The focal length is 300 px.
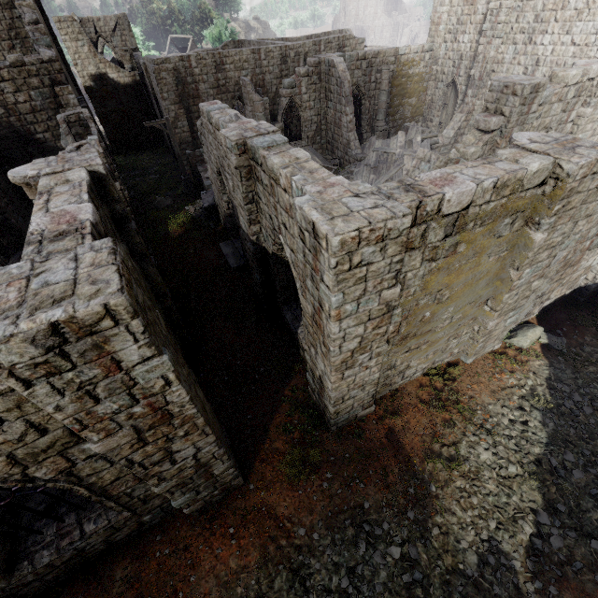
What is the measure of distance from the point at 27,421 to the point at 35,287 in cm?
181

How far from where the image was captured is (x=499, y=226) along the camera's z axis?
227 inches

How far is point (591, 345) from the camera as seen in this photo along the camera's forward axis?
9.24 metres

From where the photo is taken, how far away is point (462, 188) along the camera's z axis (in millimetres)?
4691

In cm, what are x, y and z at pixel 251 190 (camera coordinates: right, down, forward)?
(-130, -299, 821)

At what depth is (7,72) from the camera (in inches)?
581

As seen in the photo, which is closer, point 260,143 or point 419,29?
point 260,143

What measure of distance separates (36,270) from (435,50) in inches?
1184

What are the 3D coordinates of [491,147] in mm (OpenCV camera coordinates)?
(7410, -5860, 11539)

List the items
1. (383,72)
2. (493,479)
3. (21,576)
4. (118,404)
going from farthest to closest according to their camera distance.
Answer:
1. (383,72)
2. (493,479)
3. (21,576)
4. (118,404)

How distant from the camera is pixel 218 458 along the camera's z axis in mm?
5789

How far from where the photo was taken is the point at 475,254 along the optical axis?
19.7ft

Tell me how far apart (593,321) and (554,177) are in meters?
7.38

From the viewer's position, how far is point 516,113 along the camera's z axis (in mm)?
10578

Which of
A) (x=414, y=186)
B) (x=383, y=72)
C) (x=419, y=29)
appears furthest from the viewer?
(x=419, y=29)

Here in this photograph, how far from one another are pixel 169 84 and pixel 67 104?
6.71 metres

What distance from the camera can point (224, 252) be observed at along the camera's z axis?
584 inches

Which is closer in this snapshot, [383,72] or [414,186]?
[414,186]

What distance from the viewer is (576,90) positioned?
11648 millimetres

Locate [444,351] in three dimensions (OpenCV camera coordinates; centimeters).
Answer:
(420, 153, 864)

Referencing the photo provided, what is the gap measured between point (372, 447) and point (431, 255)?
16.7 feet

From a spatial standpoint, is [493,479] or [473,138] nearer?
[493,479]

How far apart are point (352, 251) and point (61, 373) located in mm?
3679
